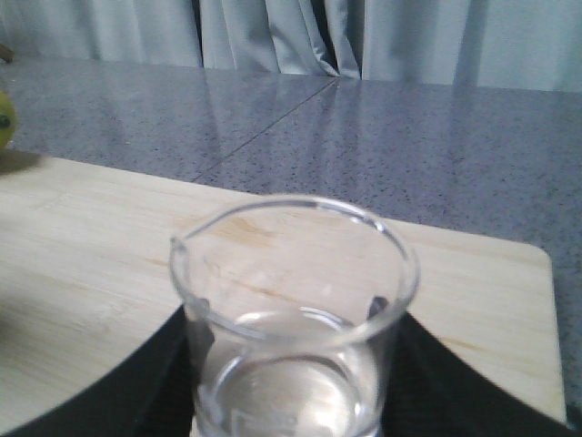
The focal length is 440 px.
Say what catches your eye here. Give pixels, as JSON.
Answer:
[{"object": "beaker", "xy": [296, 319]}]

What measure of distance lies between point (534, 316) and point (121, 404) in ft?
0.46

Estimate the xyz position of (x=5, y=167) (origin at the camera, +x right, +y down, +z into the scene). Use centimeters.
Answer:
(-18.6, -2.7, 29.0)

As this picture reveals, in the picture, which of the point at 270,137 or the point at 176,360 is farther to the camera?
the point at 270,137

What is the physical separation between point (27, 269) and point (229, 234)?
8.6 cm

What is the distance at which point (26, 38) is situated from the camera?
73.0cm

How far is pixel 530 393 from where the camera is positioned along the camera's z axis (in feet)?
0.43

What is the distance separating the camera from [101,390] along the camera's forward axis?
0.07 meters

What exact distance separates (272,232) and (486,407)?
0.492ft

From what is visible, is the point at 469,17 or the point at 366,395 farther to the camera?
the point at 469,17

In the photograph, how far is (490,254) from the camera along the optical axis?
191 mm

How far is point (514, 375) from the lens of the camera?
13.6cm

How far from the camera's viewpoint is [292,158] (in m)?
0.34

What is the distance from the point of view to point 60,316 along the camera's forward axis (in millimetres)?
165

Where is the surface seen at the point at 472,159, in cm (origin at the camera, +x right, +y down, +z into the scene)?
(12.8, -3.5, 32.1)

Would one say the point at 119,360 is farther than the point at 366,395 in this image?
Yes

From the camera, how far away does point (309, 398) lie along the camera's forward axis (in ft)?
0.35

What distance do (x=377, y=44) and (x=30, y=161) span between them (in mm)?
382
